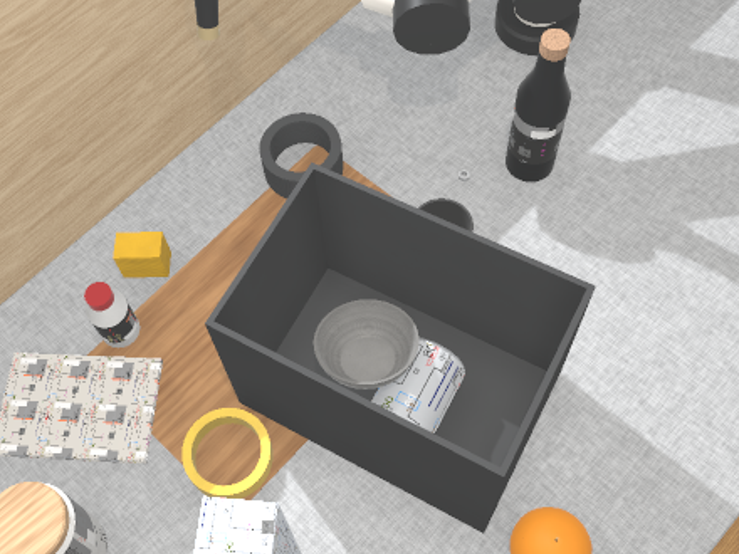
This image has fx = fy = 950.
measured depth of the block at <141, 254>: 110 centimeters
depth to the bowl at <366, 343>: 104 centimeters
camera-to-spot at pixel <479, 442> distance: 104 centimeters
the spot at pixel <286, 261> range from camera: 99 centimeters
